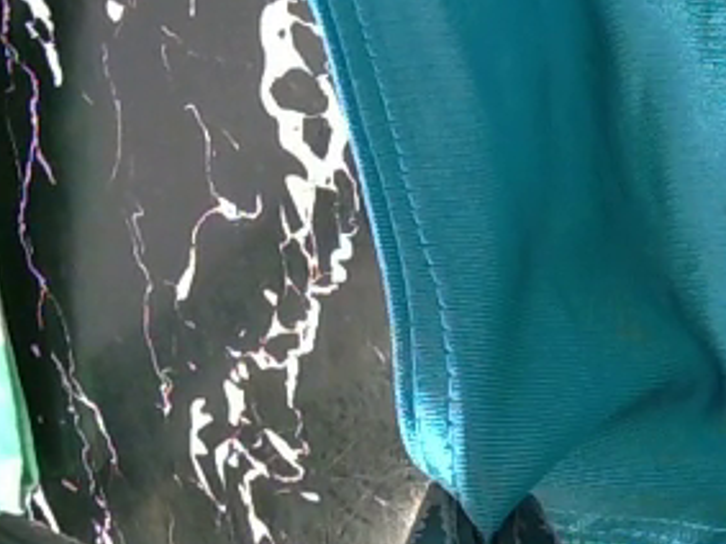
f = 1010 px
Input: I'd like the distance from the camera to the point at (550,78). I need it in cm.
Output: approximately 15.2 centimetres
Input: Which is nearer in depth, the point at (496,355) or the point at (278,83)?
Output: the point at (496,355)
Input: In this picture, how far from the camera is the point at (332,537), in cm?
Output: approximately 29.6 centimetres
